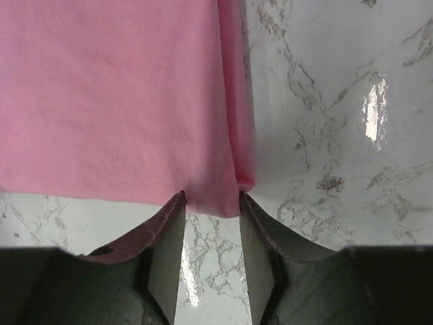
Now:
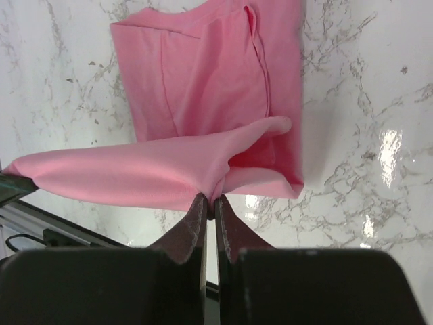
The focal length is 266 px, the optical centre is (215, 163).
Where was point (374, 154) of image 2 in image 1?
[340, 180]
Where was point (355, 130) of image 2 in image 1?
[297, 139]
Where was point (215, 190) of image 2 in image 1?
moved
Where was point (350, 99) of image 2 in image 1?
[273, 81]
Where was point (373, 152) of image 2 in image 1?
[337, 177]
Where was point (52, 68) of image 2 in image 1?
out of view
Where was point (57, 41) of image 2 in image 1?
out of view
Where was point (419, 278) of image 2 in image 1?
out of view
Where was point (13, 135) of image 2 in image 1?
out of view
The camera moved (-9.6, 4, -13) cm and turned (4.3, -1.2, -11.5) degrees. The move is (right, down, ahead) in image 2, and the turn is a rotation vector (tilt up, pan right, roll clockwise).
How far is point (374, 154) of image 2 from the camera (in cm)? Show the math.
Same point in image 1: (340, 180)
Lens distortion: small
Without the rotation = (340, 180) rotated by (-4.3, 1.2, 11.5) degrees = (340, 226)
Shift in y = 226 - 154 = 72 px
Pixels from centre = 226 - 163 = 63 px
Depth = (focal length * move down - pixels from centre * move ahead) / shift = (266 * 4 - 63 * (-13)) / 72 = (1064 - (-819)) / 72 = 1883 / 72 = 26.2 cm
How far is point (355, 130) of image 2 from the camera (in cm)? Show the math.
Same point in image 1: (297, 139)
Lens distortion: small
Without the rotation = (297, 139) rotated by (-4.3, 1.2, 11.5) degrees = (304, 176)
Shift in x = 304 - 355 = -51 px
Pixels from centre = 304 - 215 = 89 px
Depth = (focal length * move right - pixels from centre * move ahead) / shift = (266 * (-9.6) - 89 * (-13)) / (-51) = (-2553.6 - (-1157)) / (-51) = -1396.6 / (-51) = 27.4 cm
